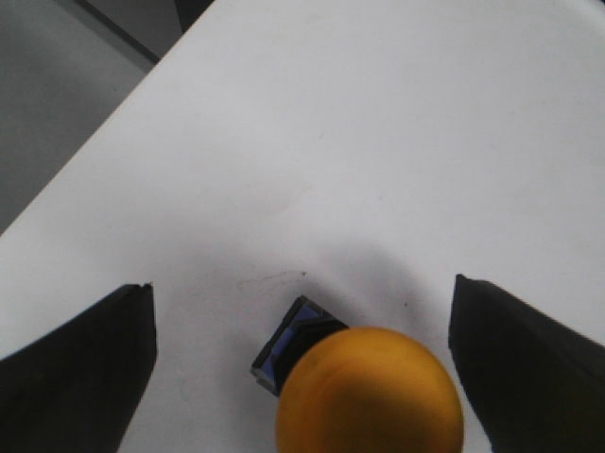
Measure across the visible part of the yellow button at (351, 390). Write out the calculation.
True span ≈ 3.7 cm
Endpoints: (282, 390), (456, 390)
Span in pixels = 456 - 282 = 174 px
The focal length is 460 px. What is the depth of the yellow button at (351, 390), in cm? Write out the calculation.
Depth = focal length × true span / span in pixels = 460 × 3.7 / 174 = 9.8 cm
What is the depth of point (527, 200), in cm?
19.0
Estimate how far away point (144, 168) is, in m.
0.171
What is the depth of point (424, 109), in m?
0.189
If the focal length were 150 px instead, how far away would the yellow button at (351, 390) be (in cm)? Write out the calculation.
Depth = focal length × true span / span in pixels = 150 × 3.7 / 174 = 3.2 cm
